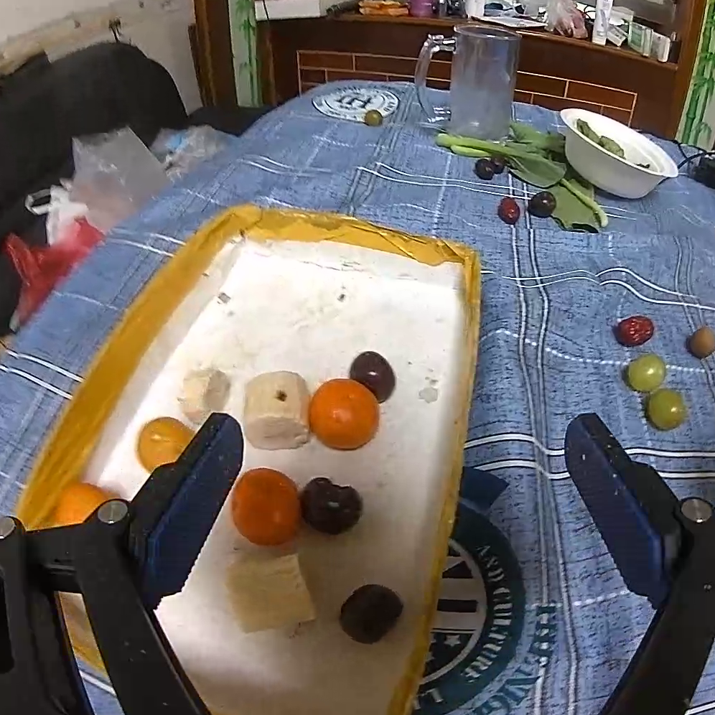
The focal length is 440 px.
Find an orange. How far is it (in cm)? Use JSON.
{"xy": [341, 412], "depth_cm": 20.7}
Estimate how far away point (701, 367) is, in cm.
26.7
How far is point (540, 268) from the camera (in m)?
0.344
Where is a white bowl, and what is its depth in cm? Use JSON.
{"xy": [632, 175], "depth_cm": 40.0}
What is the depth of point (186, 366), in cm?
25.2
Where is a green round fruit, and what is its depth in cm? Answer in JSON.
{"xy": [648, 370], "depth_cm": 24.6}
